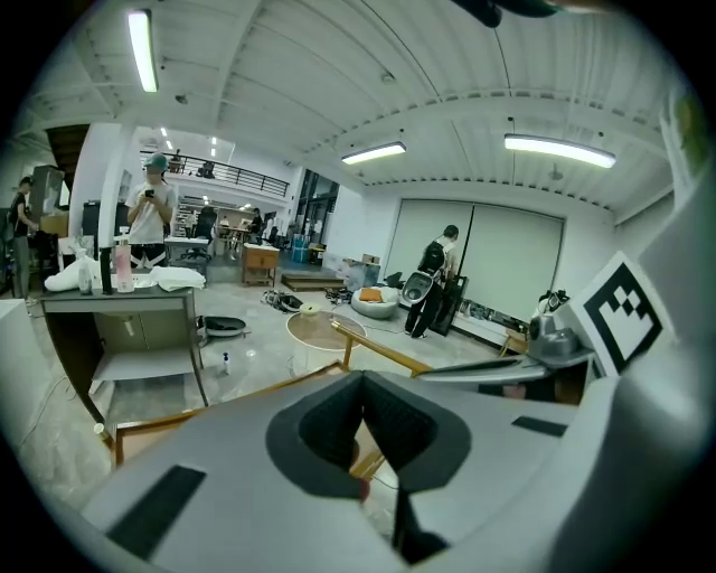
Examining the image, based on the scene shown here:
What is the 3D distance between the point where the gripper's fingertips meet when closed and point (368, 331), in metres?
2.228

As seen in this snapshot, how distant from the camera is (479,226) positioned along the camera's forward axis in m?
2.713

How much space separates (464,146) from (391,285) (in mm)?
2707

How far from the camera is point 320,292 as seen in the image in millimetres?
3381

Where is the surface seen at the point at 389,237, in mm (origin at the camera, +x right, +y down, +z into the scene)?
(748, -1179, 3825)

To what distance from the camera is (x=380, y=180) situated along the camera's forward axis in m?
3.670

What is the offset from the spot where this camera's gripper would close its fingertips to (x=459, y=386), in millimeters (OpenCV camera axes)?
(62, 15, -13)

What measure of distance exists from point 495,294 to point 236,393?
376.0 cm

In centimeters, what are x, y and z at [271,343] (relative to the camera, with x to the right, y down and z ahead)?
(-85.0, 54.1, 151.1)

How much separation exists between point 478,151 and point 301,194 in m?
6.064

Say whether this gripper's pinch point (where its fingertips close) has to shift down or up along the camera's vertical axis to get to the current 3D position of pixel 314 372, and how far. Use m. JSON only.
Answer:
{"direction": "down", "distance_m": 0.202}

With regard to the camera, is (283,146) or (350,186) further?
(350,186)

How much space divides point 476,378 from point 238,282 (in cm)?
363.3

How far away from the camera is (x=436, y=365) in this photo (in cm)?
177.0

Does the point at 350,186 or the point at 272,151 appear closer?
the point at 272,151

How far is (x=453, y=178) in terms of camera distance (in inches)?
104.95

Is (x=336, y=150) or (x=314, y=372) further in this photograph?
(x=336, y=150)

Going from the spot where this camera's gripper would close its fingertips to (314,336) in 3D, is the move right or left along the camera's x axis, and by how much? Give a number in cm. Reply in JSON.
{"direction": "left", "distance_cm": 30.4}

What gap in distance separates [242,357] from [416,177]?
13.476 ft

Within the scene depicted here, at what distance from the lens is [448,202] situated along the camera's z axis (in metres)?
3.061

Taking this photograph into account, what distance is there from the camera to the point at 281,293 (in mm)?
2479

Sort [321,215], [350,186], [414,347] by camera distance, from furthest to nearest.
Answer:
[321,215], [350,186], [414,347]

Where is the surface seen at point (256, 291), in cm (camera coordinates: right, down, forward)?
(-174.1, 6.0, 265.7)

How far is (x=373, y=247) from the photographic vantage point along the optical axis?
411.2 centimetres

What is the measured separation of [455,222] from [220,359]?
409.5cm

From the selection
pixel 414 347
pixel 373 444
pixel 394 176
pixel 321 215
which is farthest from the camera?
pixel 321 215

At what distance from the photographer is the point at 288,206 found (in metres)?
5.752
